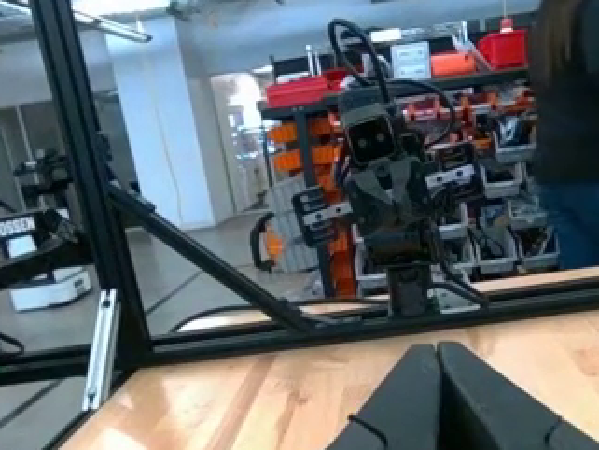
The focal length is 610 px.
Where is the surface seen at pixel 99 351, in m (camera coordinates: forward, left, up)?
(0.698, 0.219, -0.143)

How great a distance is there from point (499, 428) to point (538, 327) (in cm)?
61.5

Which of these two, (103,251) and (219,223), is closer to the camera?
(103,251)

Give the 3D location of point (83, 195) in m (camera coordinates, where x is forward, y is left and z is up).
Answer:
(0.722, 0.241, 0.032)

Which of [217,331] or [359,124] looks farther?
[217,331]

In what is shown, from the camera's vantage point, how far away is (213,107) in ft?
16.863

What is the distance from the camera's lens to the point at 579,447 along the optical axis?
62mm

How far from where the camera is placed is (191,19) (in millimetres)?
5080

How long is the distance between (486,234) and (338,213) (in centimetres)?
163.7

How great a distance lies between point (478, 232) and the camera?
6.910 feet

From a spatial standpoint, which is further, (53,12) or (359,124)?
(53,12)

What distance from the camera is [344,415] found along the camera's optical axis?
524 mm

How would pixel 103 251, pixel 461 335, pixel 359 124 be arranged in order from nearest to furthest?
1. pixel 359 124
2. pixel 461 335
3. pixel 103 251

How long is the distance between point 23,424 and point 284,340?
8.008 ft

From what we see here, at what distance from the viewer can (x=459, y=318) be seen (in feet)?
2.221

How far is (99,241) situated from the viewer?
28.68 inches

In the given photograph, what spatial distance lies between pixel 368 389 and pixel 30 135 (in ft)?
16.909

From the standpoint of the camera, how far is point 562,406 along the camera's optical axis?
45.9 centimetres

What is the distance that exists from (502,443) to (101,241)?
0.708m

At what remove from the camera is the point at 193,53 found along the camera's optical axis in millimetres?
5114

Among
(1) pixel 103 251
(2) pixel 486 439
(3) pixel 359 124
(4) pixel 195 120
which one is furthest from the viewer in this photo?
(4) pixel 195 120

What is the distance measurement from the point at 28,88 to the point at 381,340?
5.100 m

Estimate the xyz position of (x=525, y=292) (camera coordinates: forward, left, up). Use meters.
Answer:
(0.706, -0.275, -0.081)
